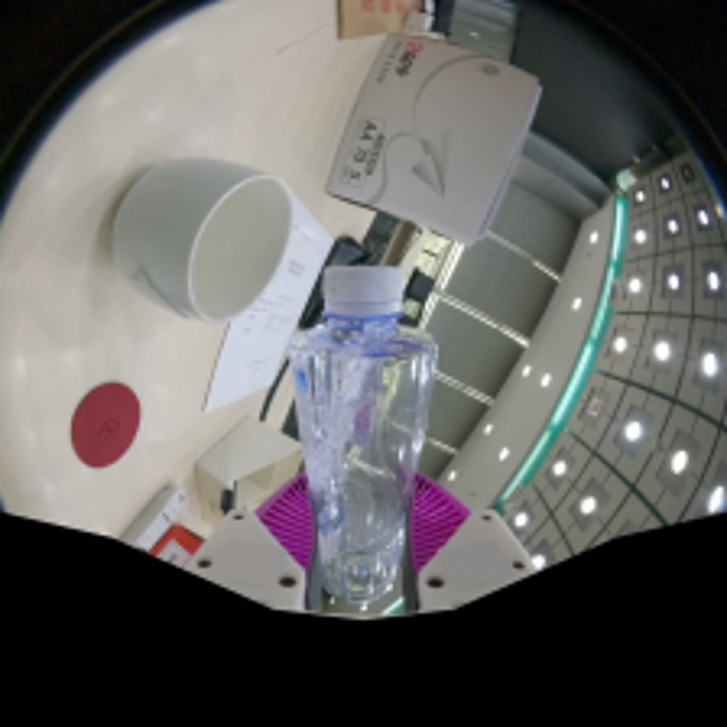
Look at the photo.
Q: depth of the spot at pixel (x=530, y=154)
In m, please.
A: 2.733 metres
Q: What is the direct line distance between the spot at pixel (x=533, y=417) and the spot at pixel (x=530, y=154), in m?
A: 3.929 metres
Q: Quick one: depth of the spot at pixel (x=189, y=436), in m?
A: 0.314 metres
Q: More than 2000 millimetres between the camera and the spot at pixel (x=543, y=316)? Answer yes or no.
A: yes
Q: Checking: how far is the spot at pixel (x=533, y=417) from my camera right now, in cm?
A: 341.2 centimetres
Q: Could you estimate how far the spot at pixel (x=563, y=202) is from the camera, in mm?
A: 3378 millimetres
